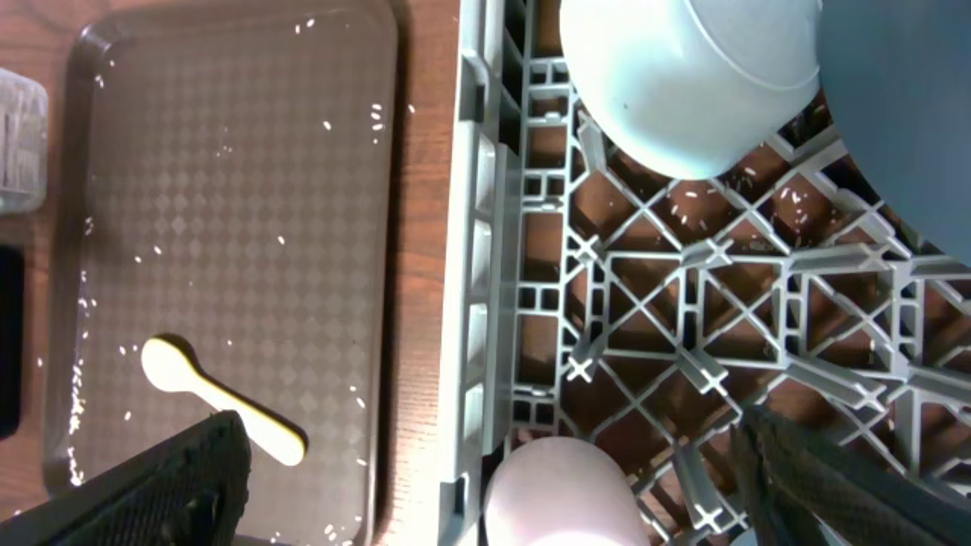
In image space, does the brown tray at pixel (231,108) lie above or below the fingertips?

above

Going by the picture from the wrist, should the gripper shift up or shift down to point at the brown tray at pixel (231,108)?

up

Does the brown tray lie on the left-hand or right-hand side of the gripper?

left

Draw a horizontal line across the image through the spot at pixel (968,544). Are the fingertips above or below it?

above

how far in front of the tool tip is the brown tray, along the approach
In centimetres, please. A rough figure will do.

32 cm

